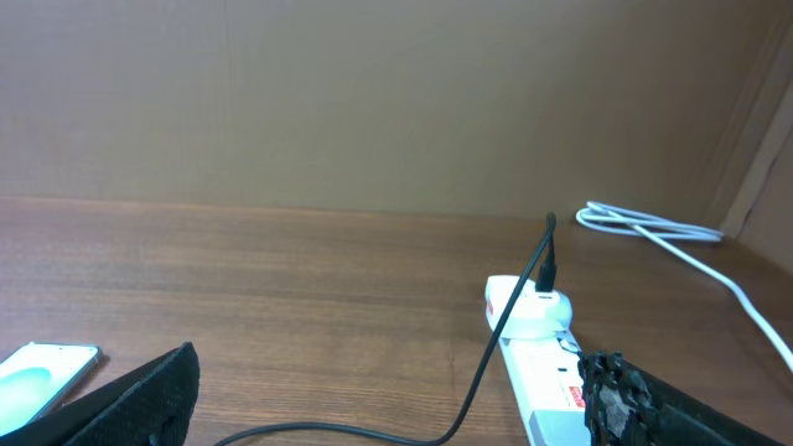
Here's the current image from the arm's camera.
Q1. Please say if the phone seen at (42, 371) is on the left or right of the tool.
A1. My answer: left.

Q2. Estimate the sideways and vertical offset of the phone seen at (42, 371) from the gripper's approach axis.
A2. Shift 27.6 centimeters left and 16.6 centimeters down.

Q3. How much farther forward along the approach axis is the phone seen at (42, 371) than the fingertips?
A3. I'd say 16.2 centimeters.

